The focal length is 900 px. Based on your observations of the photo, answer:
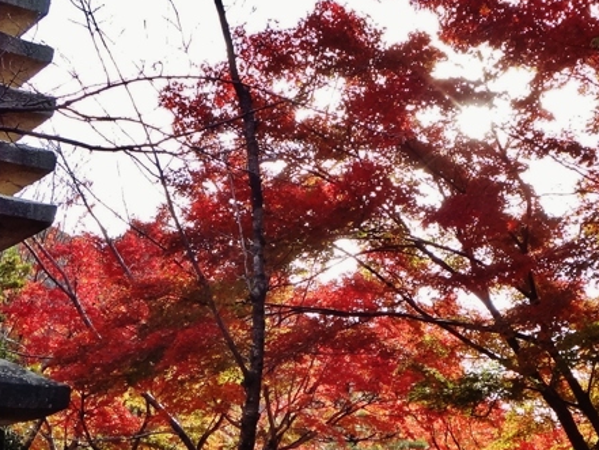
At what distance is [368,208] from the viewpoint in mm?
9604

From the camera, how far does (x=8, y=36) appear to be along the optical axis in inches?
416

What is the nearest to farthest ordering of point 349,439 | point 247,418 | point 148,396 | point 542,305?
point 247,418, point 542,305, point 148,396, point 349,439

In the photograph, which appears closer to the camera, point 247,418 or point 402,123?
point 247,418

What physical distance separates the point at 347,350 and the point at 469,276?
2.25 metres

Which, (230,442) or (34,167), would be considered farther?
(230,442)

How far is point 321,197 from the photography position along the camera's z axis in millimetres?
9632

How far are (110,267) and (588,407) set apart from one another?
6.89 meters

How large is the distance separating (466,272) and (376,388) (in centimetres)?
368

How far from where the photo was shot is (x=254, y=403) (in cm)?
600

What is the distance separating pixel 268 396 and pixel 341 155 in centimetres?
590

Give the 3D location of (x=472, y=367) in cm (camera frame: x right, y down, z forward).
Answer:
(212, 175, 1086)

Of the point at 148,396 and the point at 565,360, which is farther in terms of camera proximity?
the point at 148,396

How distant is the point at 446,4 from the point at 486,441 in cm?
740

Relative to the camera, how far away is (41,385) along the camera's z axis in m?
8.82

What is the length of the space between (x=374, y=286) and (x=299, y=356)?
1.28 meters

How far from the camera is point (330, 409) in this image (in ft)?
50.2

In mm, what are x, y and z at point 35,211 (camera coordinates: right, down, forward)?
(-2760, -121, 9762)

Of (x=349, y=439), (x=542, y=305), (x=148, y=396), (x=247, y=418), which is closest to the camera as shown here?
(x=247, y=418)

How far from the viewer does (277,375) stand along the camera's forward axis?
46.1ft

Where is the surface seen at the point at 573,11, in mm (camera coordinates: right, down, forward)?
(2780, -2138, 9238)

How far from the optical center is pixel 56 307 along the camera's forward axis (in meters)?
14.3

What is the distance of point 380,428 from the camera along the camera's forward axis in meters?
15.5
